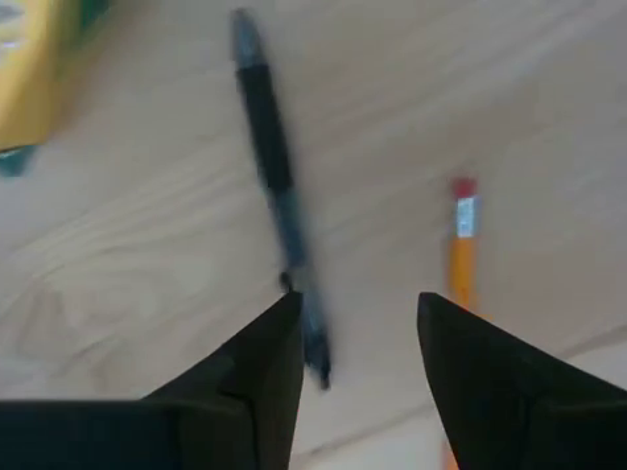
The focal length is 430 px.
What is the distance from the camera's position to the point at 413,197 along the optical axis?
14.8 centimetres

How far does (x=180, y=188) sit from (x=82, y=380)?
99 mm

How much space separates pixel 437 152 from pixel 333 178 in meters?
0.036

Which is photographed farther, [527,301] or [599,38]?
[527,301]

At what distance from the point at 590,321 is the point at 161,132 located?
0.580ft

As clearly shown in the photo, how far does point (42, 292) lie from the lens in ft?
0.541

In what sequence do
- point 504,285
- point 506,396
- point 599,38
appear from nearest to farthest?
point 506,396, point 599,38, point 504,285

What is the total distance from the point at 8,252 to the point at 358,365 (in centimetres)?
14.0

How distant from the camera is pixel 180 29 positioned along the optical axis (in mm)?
129

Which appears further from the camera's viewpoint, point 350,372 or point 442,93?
point 350,372

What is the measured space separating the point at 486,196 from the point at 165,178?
0.111 m

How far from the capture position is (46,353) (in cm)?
17.6

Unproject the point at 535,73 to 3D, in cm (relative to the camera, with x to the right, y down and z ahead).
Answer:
(7.0, -5.1, 13.2)

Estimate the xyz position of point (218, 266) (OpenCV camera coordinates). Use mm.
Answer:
(-35, 12, 159)

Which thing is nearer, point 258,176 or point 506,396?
point 506,396

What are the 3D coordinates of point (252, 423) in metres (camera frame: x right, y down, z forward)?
(-0.009, 0.027, 0.060)

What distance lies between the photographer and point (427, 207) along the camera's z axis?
15.0 centimetres

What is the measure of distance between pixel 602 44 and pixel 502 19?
3.3cm

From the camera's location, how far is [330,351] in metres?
0.174

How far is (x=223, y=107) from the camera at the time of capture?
0.138 metres

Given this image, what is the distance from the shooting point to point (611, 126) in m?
0.138

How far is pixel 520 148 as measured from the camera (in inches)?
5.55

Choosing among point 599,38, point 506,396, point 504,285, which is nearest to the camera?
point 506,396
